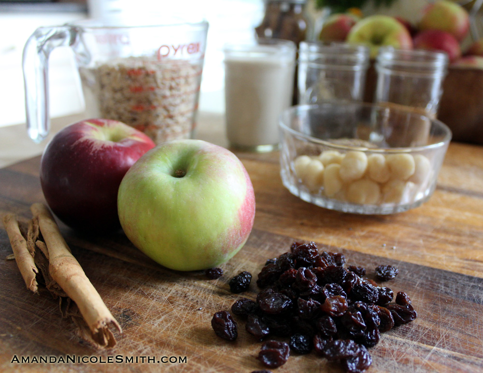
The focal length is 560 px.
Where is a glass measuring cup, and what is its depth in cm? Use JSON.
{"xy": [123, 73], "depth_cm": 43.5}
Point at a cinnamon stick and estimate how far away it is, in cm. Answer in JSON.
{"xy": [75, 279], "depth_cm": 30.7}
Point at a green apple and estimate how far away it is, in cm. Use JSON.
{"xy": [187, 205], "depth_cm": 32.0}
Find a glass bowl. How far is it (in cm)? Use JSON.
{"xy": [362, 156], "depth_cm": 38.7}
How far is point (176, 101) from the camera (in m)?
0.46
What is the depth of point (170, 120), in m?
0.47
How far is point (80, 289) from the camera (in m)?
0.30
